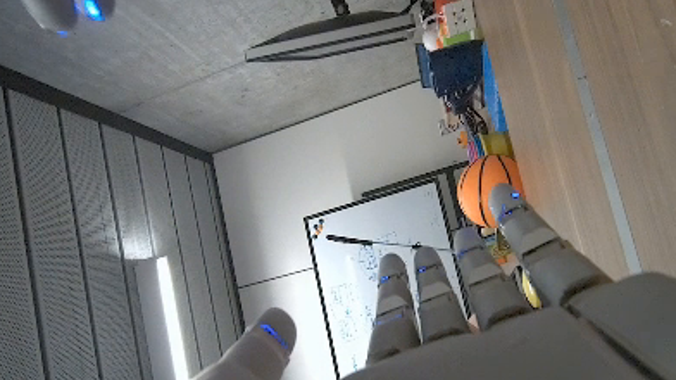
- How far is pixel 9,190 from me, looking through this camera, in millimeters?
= 1400
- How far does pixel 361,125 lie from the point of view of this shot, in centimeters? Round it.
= 235
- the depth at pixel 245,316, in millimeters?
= 2321
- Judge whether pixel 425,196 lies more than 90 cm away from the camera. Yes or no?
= yes
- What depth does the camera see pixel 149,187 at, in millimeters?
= 1991
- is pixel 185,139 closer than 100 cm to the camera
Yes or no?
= no
